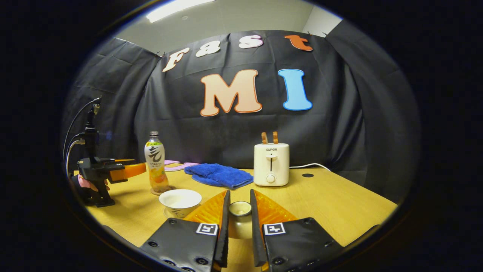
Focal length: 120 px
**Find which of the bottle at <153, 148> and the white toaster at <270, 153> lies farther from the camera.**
the white toaster

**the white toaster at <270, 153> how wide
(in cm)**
12.9 centimetres

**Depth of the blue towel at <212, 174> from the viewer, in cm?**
50.7 centimetres

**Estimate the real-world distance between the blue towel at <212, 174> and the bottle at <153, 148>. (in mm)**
299 millimetres

